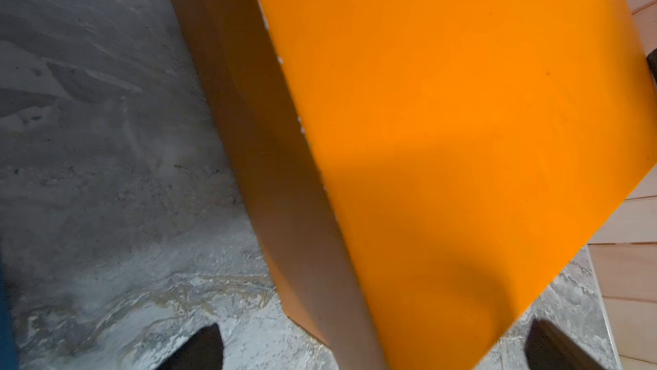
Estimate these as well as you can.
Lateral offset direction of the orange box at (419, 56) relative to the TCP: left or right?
right
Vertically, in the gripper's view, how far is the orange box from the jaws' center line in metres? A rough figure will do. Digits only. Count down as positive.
-0.07
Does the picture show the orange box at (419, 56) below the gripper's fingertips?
no
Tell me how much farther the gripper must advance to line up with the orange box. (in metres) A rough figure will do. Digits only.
0.04
